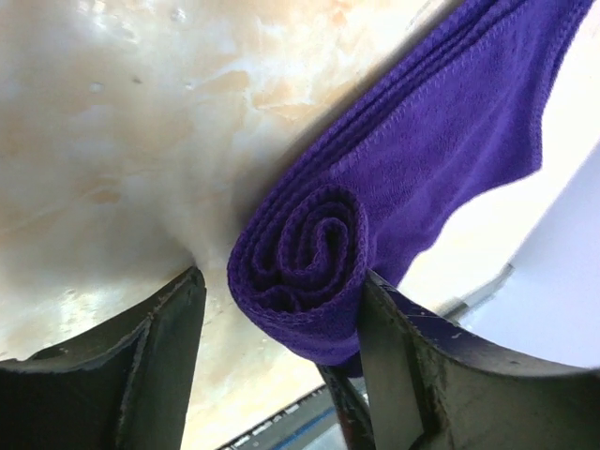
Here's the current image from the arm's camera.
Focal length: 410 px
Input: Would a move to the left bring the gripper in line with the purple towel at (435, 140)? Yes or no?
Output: no
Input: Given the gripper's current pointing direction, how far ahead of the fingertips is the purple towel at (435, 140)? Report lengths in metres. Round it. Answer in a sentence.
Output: The axial distance from the jaws to the purple towel at (435, 140) is 0.06 metres.
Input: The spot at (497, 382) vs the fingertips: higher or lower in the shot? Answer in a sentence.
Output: The spot at (497, 382) is lower in the shot.
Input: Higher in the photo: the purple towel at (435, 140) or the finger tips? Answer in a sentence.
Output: The purple towel at (435, 140) is higher in the photo.
